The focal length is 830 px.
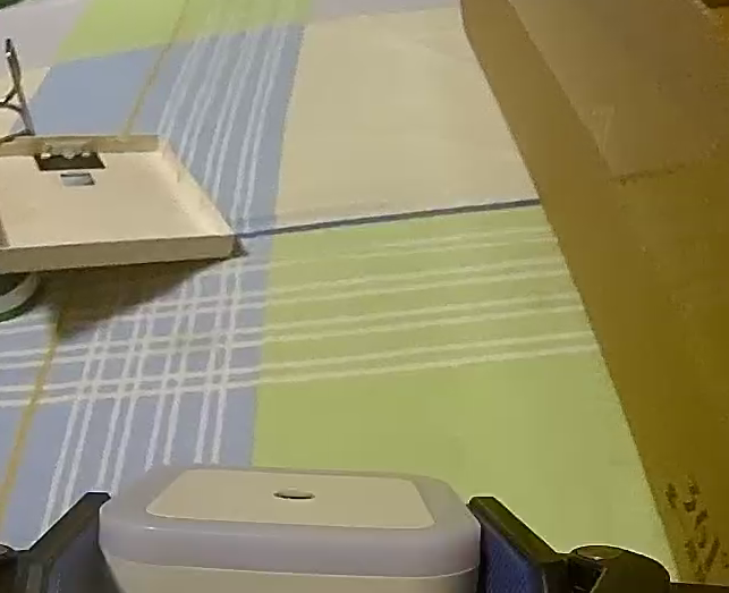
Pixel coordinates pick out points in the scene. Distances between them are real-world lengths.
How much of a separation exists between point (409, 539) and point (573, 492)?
0.390 feet

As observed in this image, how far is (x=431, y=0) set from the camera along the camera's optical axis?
439 mm

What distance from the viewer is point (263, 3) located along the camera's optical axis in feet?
1.52

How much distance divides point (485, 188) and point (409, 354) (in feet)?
0.28

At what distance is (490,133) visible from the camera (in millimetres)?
342

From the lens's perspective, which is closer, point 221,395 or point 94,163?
point 221,395

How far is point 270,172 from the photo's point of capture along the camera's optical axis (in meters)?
0.34

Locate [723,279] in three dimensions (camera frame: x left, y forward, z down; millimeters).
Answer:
(-64, 142, -3)

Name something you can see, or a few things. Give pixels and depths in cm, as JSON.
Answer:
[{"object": "open cardboard box", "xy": [688, 159], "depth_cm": 14.7}]

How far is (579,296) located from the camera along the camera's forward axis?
26.7 centimetres

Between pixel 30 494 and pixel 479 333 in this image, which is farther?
pixel 479 333

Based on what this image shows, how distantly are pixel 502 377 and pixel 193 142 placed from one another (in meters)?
0.19

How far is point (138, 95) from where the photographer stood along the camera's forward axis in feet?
1.32

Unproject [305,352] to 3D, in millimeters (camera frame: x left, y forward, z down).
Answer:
(18, 264, 17)

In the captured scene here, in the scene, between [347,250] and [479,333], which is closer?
[479,333]

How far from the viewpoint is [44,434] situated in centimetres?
24.9

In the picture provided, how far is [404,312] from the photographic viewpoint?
27.2cm

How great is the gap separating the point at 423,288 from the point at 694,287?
0.429 feet
